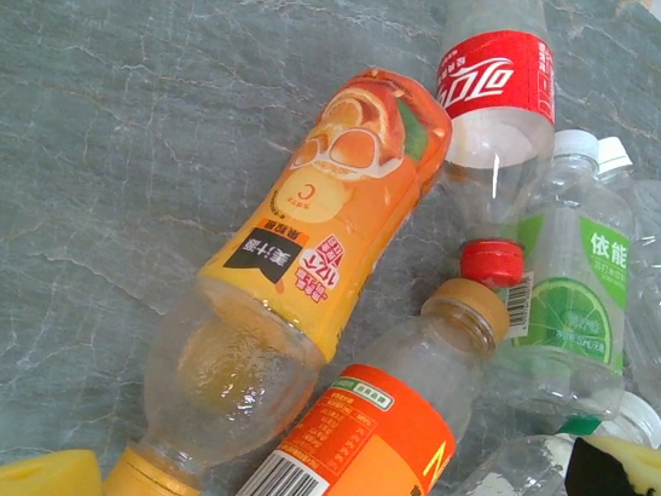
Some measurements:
If the picture were rotated 270 degrees clockwise, would the green-label bottle located at <568, 287> appear above or below the orange-labelled bottle located at <363, 480>?
a) above b) below
Answer: a
Turn this photo upside down. Is the red cola-label bottle located at <496, 74> then to the right or left of the gripper?
a) right b) left
Answer: b
If the green-label bottle located at <568, 287> were shoved straight away from the orange-juice bottle located at <309, 249>, which way would it slide in the camera's view, left or right?
a) right b) left
Answer: a
Would the red cola-label bottle located at <496, 74> sit on the right once the photo is rotated through 180 degrees?
a) yes b) no
Answer: b
